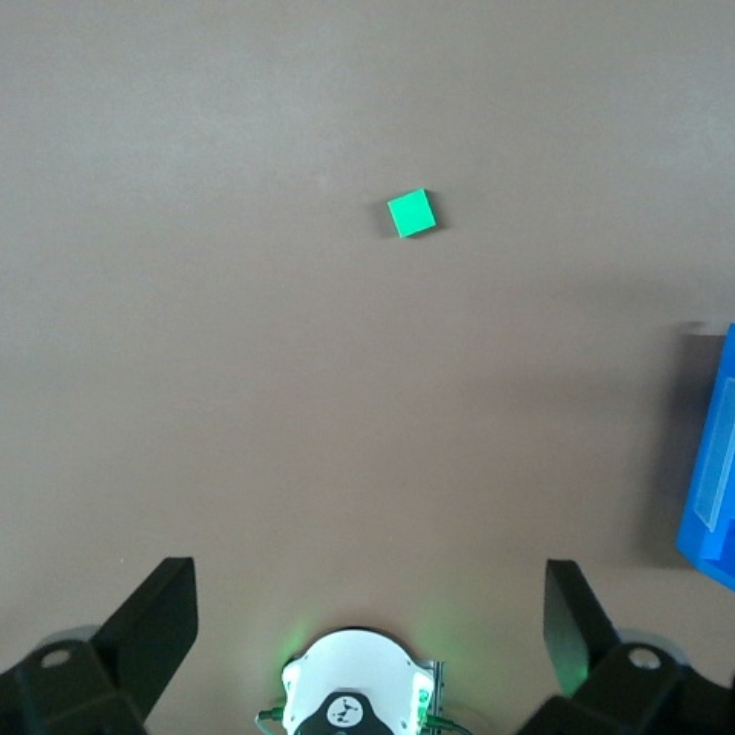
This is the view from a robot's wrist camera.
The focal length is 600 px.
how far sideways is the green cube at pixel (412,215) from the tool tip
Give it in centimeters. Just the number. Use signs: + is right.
1.3
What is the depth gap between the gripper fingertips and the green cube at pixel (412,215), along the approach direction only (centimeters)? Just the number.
39.9
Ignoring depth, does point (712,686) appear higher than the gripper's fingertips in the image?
no
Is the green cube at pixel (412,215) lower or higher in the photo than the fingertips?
higher
